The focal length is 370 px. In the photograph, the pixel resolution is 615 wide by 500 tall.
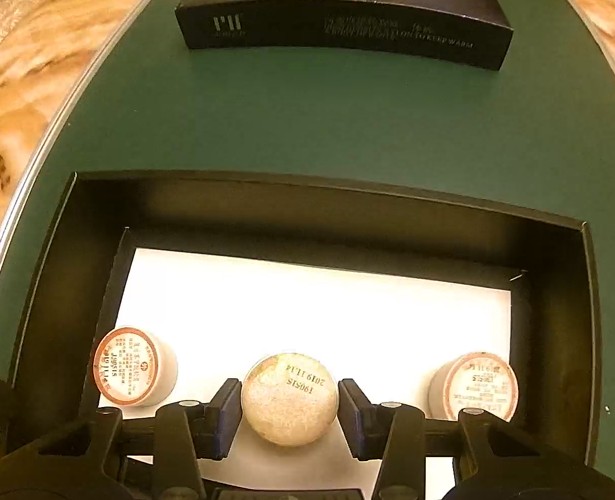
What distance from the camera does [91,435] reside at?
0.07 meters

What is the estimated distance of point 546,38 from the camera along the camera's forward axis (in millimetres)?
304

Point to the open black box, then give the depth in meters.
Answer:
[323, 197], 0.169 meters

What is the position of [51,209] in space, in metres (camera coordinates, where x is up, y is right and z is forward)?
(0.037, -0.194, 0.239)

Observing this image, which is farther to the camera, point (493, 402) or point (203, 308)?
point (203, 308)

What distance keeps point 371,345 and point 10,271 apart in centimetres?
26.2

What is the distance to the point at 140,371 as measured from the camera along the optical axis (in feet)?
0.53

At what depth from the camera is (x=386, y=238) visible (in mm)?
193

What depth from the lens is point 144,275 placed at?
8.24 inches

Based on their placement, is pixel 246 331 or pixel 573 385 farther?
pixel 246 331

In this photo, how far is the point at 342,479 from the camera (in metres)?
0.16

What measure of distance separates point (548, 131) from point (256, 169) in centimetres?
22.9

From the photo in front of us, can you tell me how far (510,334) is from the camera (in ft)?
0.61

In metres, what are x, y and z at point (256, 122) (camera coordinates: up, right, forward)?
(0.091, -0.035, 0.254)

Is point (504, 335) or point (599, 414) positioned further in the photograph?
point (504, 335)

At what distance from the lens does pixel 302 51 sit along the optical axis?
28.7 centimetres

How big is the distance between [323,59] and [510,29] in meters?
0.16

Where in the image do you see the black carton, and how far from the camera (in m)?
(343, 33), 0.272 m

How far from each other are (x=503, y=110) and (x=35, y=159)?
0.39m
